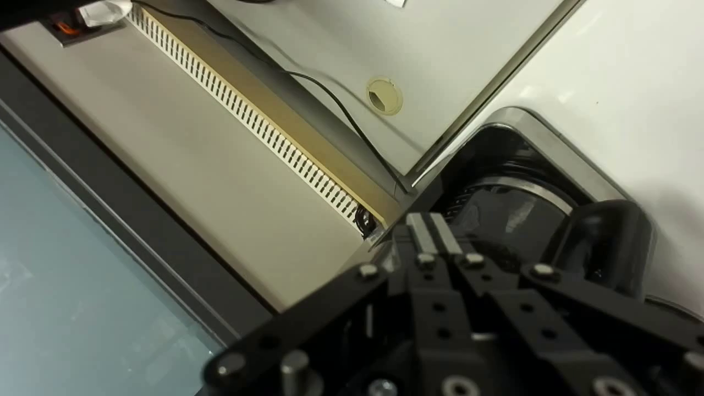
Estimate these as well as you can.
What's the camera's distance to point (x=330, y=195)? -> 26.5 in.
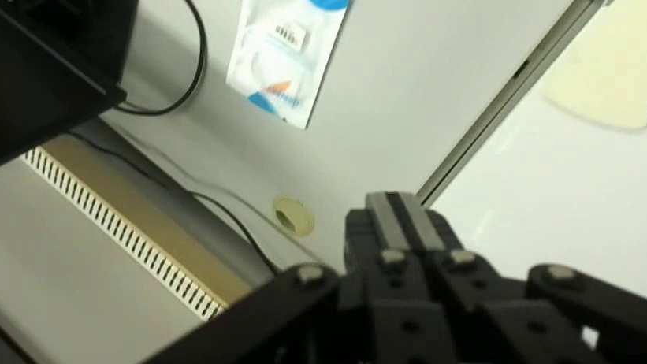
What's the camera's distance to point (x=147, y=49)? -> 31.6 in.
